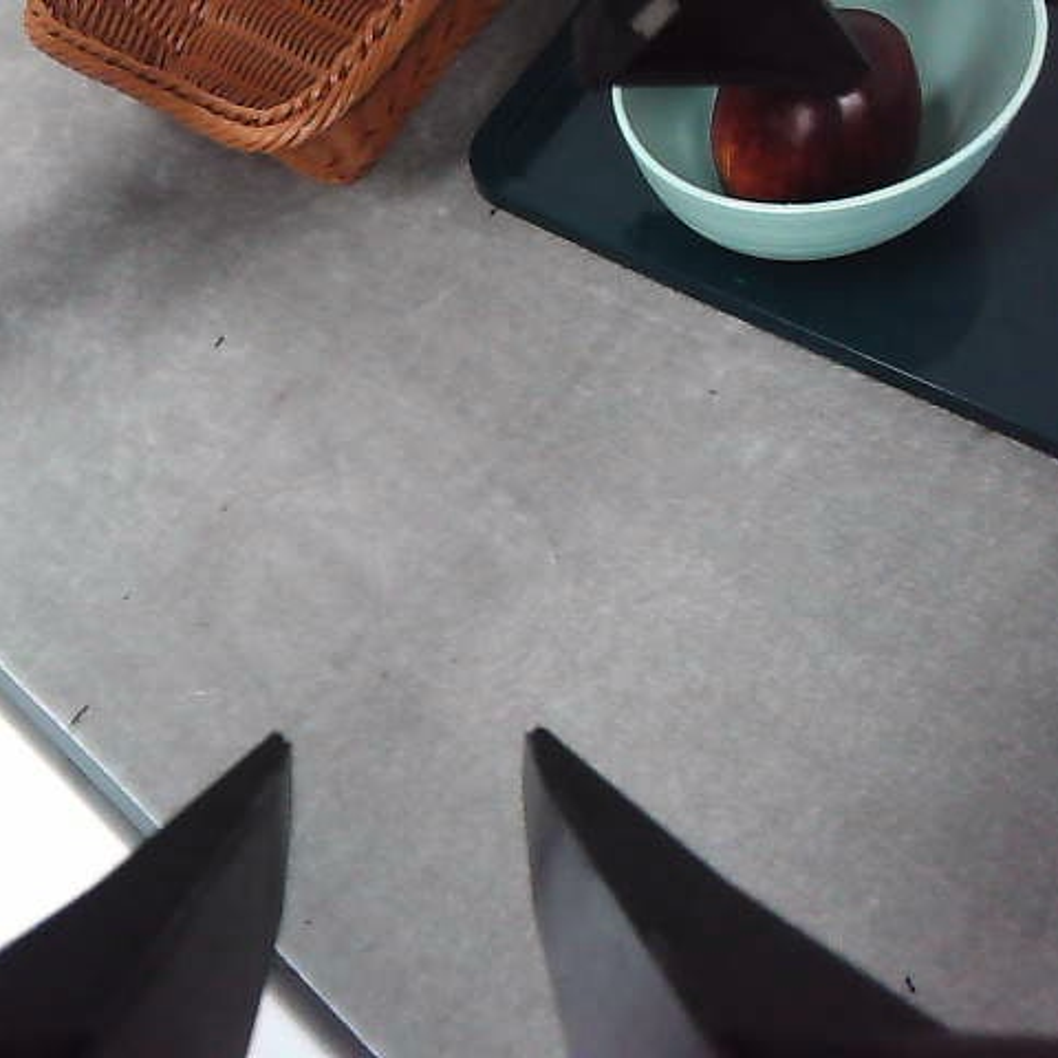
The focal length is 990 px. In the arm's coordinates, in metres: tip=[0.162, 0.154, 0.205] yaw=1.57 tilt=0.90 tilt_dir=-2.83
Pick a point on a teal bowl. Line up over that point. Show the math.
Teal bowl: pixel (975, 49)
Spot straight below the gripper: (642, 918)
Offset right in the picture ≈ 0.132 m
Offset up in the picture ≈ 0.235 m
Picture right, in the arm's axes = (cos(yaw), sin(yaw)) = (cos(1.57), sin(1.57)) = (0.001, 1.000)
Picture up, in the arm's axes = (-sin(yaw), cos(yaw)) = (-1.000, 0.001)
Move = offset right × picture right + offset up × picture up = 0.132 × (0.001, 1.000) + 0.235 × (-1.000, 0.001) = (-0.235, 0.132) m
New position = tip + move = (0.162, 0.154) + (-0.235, 0.132) = (-0.073, 0.286) m
Length of the move = √((-0.235)² + 0.132²) = 0.270 m
Lined up already (within 0.02 m)? 0.270 ≥ 0.02, so no
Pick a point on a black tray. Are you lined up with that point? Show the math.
Black tray: pixel (966, 309)
Spot straight below the gripper: (642, 918)
Offset right in the picture ≈ 0.118 m
Offset up in the picture ≈ 0.171 m
Picture right, in the arm's axes = (cos(yaw), sin(yaw)) = (cos(1.57), sin(1.57)) = (0.001, 1.000)
Picture up, in the arm's axes = (-sin(yaw), cos(yaw)) = (-1.000, 0.001)
Move = offset right × picture right + offset up × picture up = 0.118 × (0.001, 1.000) + 0.171 × (-1.000, 0.001) = (-0.171, 0.118) m
New position = tip + move = (0.162, 0.154) + (-0.171, 0.118) = (-0.009, 0.272) m
Length of the move = √((-0.171)² + 0.118²) = 0.208 m
Lined up (within 0.02 m)? 0.208 ≥ 0.02, so no
